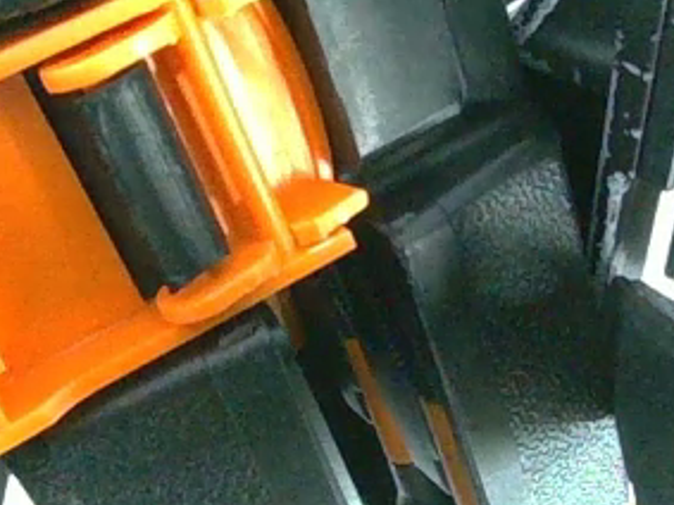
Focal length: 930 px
What's the camera's distance to the orange latch at (20, 253)? Answer in cm.
8.6 cm.
What's the camera's distance to the surface at (303, 213)? Answer in cm.
9.6 cm.
What's the camera's distance to the surface at (165, 175)? Answer in cm.
8.7 cm.
What's the camera's distance to the surface at (363, 63)? Answer in cm.
9.7 cm.
What's the camera's distance to the surface at (96, 449)? Answer in cm.
9.5 cm.
What's the camera's distance to the surface at (470, 420)? Answer in cm.
11.6 cm.
